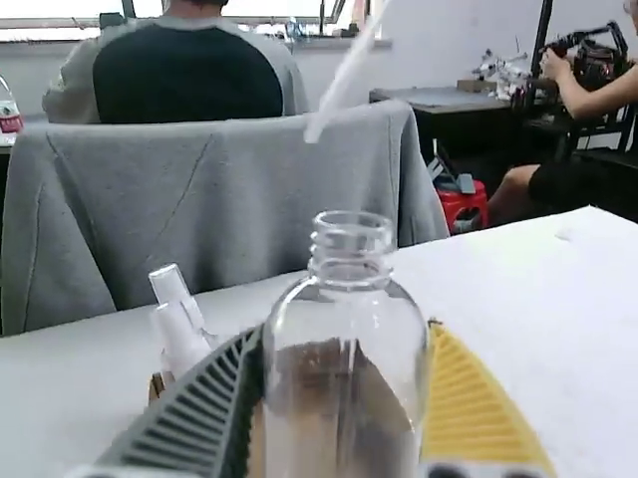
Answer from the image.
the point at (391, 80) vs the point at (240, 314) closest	point at (240, 314)
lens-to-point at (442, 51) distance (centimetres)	250
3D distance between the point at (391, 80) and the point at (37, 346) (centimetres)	236
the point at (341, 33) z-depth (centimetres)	226
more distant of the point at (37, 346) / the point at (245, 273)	point at (245, 273)
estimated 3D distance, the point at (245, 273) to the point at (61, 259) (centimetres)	21
